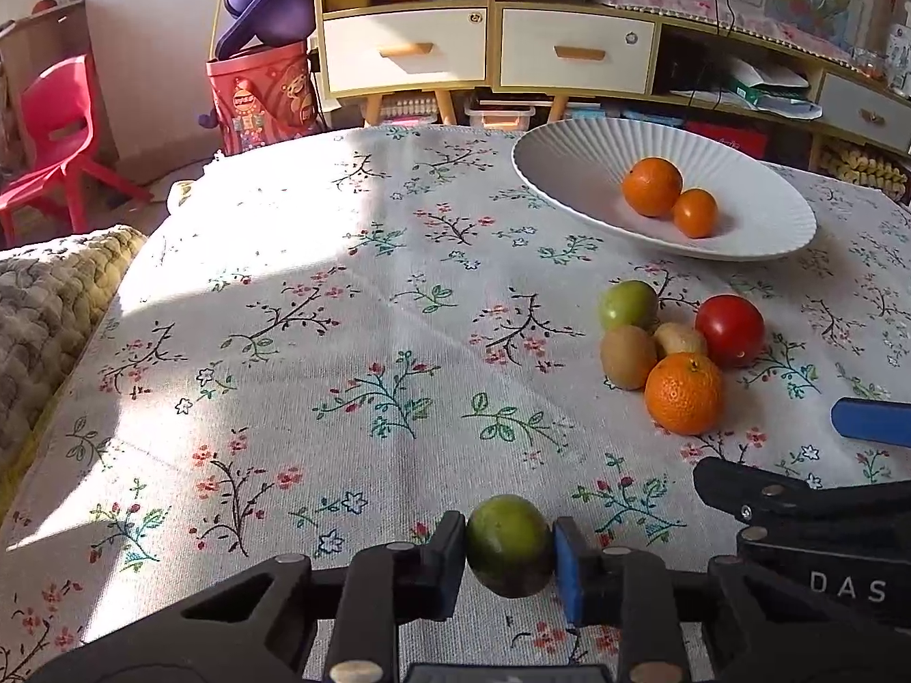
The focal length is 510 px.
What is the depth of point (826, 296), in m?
0.296
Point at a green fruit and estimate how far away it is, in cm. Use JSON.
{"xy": [509, 541], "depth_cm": 13.7}
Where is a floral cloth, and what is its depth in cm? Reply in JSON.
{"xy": [354, 344], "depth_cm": 23.2}
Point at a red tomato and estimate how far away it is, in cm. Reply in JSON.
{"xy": [729, 322], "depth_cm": 22.4}
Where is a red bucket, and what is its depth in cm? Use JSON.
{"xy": [263, 91], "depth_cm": 89.9}
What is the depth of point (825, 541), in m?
0.109
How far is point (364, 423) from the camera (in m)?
0.205
